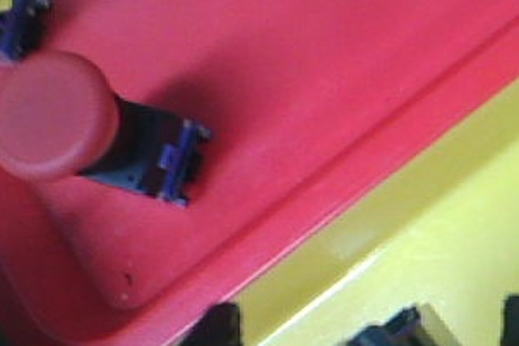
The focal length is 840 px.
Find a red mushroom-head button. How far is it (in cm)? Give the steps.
Pixel: (53, 113)
Endpoints: (22, 63), (77, 172)
Size in pixels = √((77 − 22)² + (172 − 63)²) = 122 px
True size ≈ 3.6 cm
Distance = focal length × true size ÷ size in pixels = 840 × 3.6 ÷ 122 = 24.8 cm
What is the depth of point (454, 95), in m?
0.268
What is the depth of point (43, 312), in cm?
27.6
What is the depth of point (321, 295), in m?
0.292
